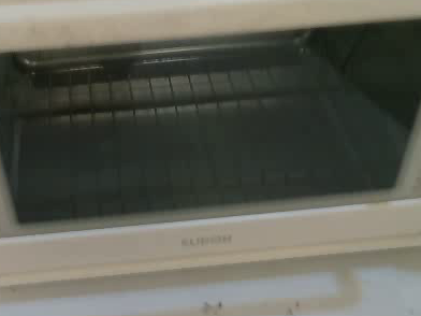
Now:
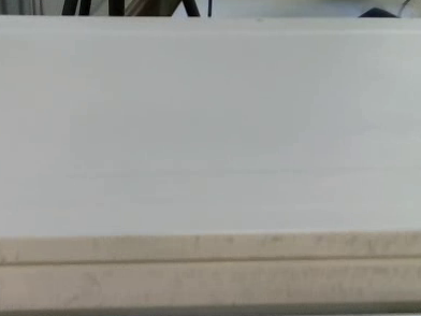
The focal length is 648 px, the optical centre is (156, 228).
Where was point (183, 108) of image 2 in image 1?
out of view
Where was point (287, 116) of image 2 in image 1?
out of view
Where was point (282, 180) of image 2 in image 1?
out of view
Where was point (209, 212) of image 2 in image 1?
out of view
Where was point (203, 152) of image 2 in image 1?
out of view
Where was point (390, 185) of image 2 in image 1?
out of view
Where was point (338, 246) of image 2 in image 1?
out of view
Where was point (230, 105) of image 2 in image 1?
out of view
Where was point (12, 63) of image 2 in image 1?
out of view
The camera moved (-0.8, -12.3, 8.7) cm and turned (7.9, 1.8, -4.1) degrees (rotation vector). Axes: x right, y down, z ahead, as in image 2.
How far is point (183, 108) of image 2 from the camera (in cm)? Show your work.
Same point in image 1: out of view, so can't triangulate
Depth ≈ 42.8 cm
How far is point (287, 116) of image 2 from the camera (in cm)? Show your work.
Same point in image 1: out of view, so can't triangulate
Depth ≈ 42.2 cm
